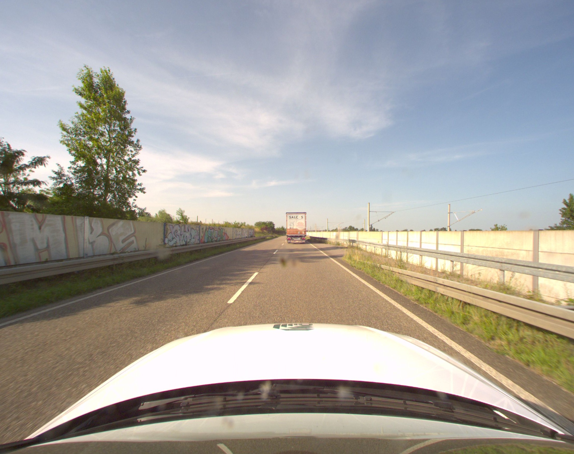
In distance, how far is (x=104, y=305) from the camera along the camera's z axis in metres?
5.23

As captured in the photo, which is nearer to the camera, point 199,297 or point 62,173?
point 199,297

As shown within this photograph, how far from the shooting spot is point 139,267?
31.1ft

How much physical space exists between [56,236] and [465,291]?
12261mm

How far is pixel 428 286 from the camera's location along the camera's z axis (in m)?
5.28

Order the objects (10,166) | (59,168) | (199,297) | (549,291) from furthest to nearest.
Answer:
(59,168) → (10,166) → (549,291) → (199,297)

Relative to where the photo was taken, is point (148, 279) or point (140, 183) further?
point (140, 183)

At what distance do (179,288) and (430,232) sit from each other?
20.2 m

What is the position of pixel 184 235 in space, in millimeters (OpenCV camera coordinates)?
(-7949, 640, 18907)

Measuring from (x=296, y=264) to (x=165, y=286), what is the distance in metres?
5.76

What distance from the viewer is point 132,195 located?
1682cm

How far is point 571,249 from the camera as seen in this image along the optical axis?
10.1 metres

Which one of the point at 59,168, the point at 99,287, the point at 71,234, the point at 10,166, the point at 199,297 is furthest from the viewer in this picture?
the point at 59,168

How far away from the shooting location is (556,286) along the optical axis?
10586mm

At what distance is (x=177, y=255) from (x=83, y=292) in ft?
23.5

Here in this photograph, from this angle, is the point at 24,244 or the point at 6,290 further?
the point at 24,244

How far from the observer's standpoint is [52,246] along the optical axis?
8628 millimetres

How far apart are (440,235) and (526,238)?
22.5 ft

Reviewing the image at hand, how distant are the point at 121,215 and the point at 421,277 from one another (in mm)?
18307

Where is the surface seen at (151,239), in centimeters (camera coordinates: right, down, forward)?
(-808, 76, 1458)

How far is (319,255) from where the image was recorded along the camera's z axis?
1491 cm

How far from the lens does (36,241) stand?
8.09 meters

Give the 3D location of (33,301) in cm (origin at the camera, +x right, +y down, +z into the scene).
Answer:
(-532, 154, 513)
